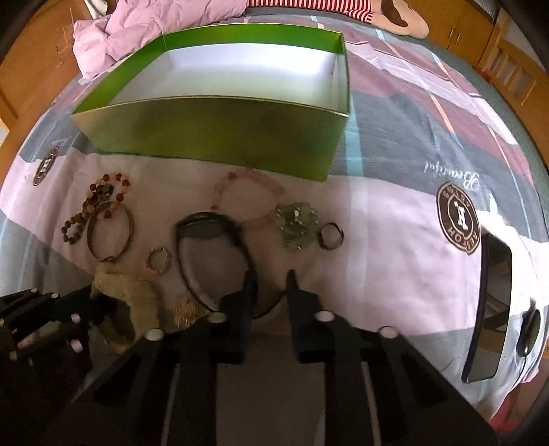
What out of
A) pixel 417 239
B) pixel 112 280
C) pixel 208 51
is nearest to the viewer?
pixel 112 280

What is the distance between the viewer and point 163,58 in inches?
9.04

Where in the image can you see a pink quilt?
[144,27]

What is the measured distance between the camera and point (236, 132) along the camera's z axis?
138mm

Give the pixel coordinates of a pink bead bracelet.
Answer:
[247,191]

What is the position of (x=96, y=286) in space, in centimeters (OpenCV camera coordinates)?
(-12.8, 4.6, 11.1)

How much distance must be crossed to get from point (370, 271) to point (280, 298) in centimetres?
6.9

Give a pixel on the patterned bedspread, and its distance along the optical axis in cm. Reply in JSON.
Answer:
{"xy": [411, 144], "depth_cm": 19.2}

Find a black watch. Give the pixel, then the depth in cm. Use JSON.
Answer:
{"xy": [209, 240], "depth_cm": 15.2}

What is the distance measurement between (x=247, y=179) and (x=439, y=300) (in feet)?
0.65

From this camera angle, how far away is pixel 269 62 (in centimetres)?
24.0

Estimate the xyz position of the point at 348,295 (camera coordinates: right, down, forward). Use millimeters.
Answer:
(55, 51, 136)

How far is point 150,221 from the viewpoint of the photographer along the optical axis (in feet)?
0.52

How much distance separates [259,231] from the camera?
155mm

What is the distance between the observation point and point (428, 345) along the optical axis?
0.12 metres

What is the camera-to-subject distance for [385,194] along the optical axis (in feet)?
0.55

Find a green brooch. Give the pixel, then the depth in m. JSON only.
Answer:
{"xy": [296, 223], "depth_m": 0.148}

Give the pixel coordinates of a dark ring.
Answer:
(331,236)

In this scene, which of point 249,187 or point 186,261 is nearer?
point 186,261

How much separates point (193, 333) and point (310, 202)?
0.415ft

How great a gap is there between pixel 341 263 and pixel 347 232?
0.03m

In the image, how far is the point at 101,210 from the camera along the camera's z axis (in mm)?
159

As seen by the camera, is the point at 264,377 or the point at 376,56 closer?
the point at 264,377
